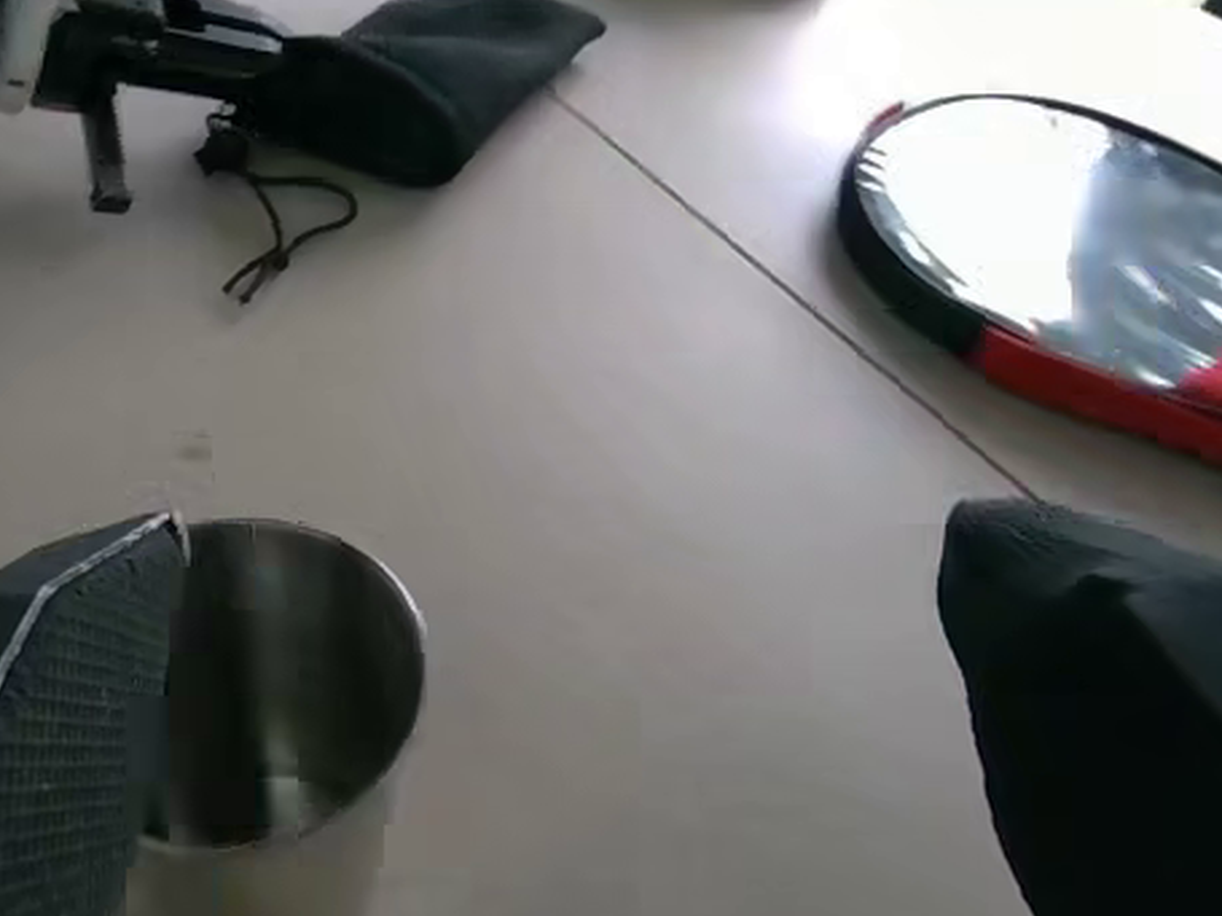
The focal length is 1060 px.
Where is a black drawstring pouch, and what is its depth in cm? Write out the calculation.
Position in the image: (396, 98)
Edges: (341, 35), (433, 187)
Size in pixels = √((433 - 341)² + (187 - 35)²) = 178 px
True size ≈ 6.6 cm
Depth = focal length × true size / size in pixels = 1060 × 6.6 / 178 = 39.3 cm
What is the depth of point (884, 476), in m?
0.325
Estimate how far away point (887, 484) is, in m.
0.322
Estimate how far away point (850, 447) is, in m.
0.333
